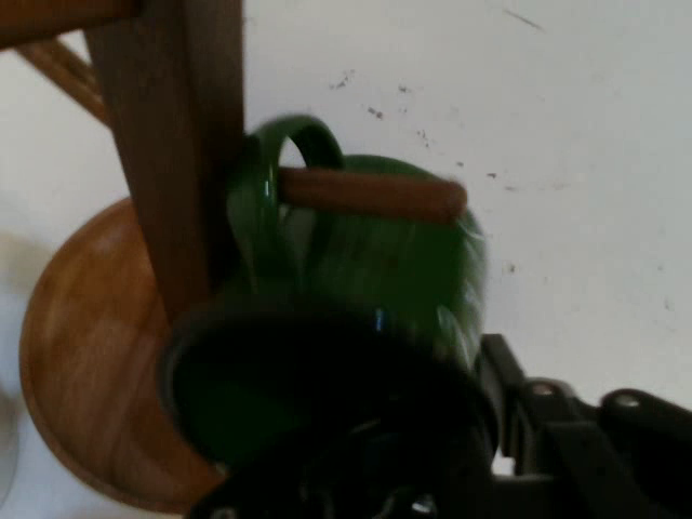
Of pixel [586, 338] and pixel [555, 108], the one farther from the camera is pixel [555, 108].
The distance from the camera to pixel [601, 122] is 38 cm.
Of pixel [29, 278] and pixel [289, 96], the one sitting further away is pixel [289, 96].
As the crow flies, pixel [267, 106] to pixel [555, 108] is 16 cm.
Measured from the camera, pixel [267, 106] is 36 cm away.
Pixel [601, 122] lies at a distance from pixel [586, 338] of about 14 cm.
